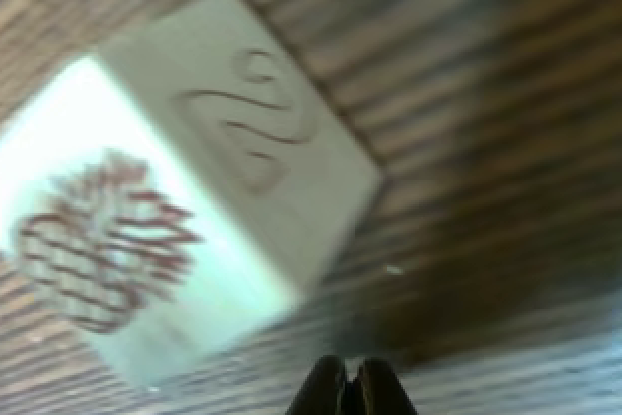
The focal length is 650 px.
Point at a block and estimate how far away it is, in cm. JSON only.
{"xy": [169, 187], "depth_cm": 5.9}
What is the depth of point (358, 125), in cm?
8.5
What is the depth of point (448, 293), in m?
0.091
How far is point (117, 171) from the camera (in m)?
0.060
